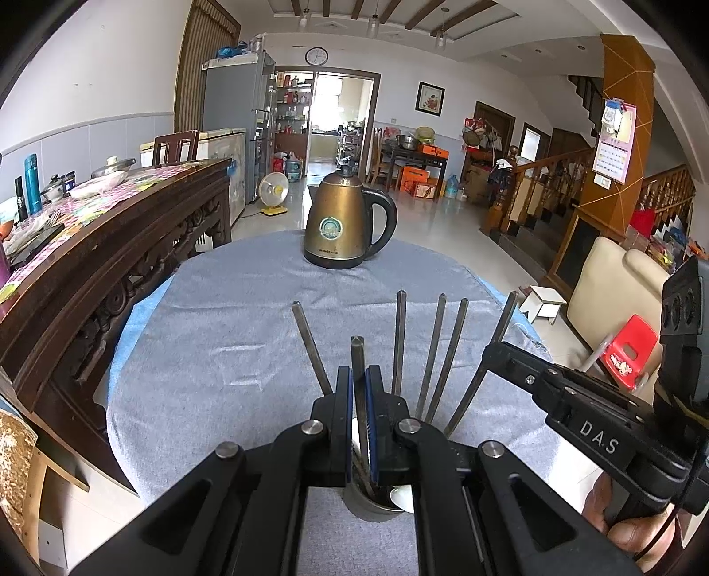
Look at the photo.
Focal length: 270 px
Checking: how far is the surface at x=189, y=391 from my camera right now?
12.8 inches
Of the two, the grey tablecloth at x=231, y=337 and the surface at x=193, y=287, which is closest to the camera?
the grey tablecloth at x=231, y=337
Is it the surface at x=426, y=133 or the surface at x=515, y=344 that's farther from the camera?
the surface at x=426, y=133
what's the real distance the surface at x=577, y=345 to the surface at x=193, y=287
89.5 inches
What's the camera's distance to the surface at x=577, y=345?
59.2 inches
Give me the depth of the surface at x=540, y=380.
4.4 inches
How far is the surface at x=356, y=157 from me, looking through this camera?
180.9 inches
